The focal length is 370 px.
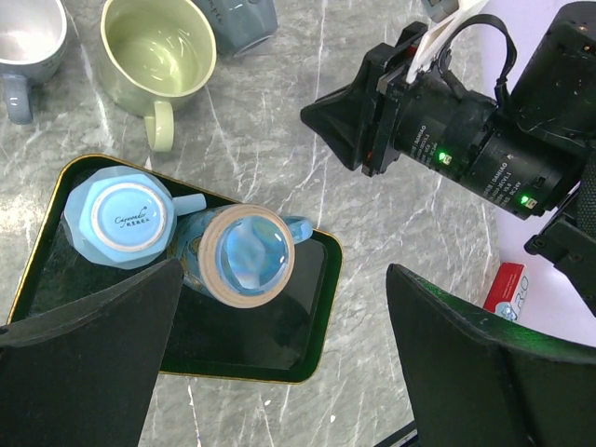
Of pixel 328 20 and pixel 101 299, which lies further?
pixel 328 20

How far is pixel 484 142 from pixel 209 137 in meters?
0.273

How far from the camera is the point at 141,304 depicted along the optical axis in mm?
113

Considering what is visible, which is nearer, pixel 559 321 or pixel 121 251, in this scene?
pixel 121 251

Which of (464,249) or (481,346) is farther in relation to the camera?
(464,249)

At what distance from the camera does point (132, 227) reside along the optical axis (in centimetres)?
24.5

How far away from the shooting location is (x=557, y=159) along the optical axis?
0.214 meters

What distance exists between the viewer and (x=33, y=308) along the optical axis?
30.9 centimetres

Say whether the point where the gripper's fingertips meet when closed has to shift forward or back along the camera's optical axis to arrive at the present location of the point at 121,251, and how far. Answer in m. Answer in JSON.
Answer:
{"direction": "forward", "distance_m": 0.092}

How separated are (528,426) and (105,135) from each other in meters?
0.375

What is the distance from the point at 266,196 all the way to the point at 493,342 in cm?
37.2

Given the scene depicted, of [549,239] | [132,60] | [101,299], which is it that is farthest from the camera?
[132,60]

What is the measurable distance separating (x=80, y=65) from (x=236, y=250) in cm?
22.9

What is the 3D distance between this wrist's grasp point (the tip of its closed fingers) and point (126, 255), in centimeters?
14.3

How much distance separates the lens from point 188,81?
1.168ft

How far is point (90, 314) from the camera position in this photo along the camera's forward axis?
0.089 metres

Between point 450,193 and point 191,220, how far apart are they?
45.8 centimetres

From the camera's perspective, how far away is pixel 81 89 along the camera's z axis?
33.0 cm

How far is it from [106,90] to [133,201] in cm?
14.6

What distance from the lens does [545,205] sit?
224mm

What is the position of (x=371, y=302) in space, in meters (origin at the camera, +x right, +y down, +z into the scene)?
(0.105, 0.108, 0.517)

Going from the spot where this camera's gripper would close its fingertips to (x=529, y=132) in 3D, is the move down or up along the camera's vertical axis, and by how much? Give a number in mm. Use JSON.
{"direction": "up", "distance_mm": 71}

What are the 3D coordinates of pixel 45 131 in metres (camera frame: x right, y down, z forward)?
(-0.221, -0.082, 0.316)

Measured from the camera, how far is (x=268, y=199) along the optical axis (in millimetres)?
432

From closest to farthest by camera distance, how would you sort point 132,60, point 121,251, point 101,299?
1. point 101,299
2. point 121,251
3. point 132,60

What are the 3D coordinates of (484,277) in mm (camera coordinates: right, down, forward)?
(345, 94, 666)

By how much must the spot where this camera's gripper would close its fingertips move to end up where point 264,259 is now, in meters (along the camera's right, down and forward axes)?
(-0.021, 0.010, 0.148)
